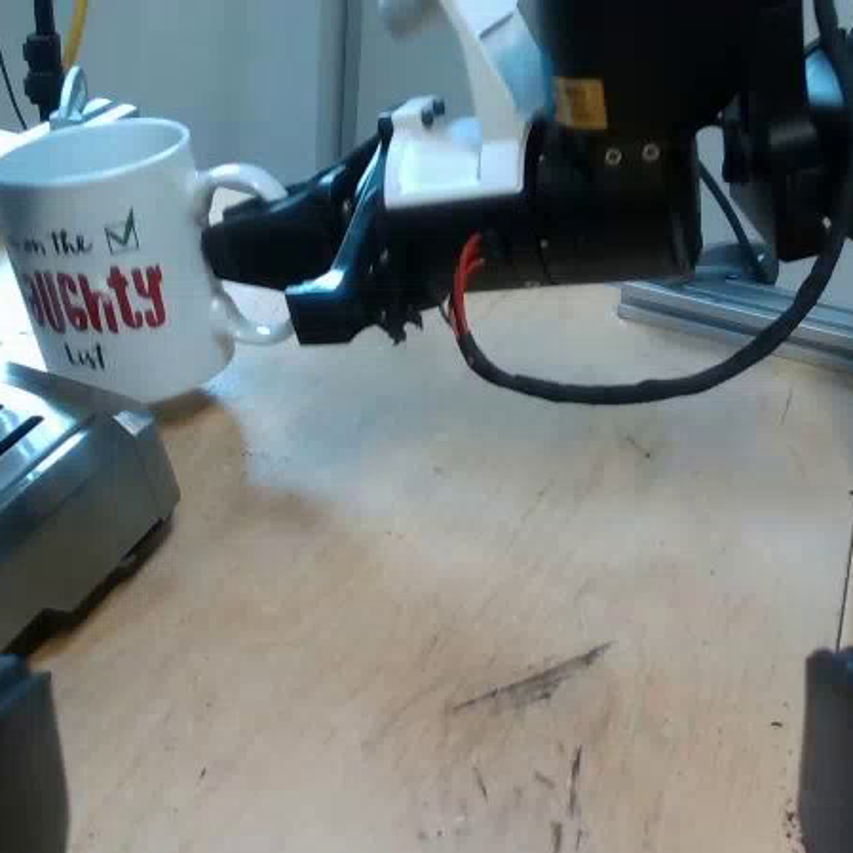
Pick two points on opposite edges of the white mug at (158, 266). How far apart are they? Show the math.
Actual size ~ 11.6 cm
Opposite edges: (114, 121), (195, 388)
Size in the image = sqrt((195 - 114)**2 + (388 - 121)**2) = 279 px
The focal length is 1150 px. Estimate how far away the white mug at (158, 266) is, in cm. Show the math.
Depth = focal length * actual size / size in the image = 1150 * 11.6 / 279 = 47.8 cm
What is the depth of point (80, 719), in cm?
36.2
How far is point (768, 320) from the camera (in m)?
0.584
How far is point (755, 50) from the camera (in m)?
0.337
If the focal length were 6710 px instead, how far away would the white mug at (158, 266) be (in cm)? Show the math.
Depth = focal length * actual size / size in the image = 6710 * 11.6 / 279 = 279.0 cm
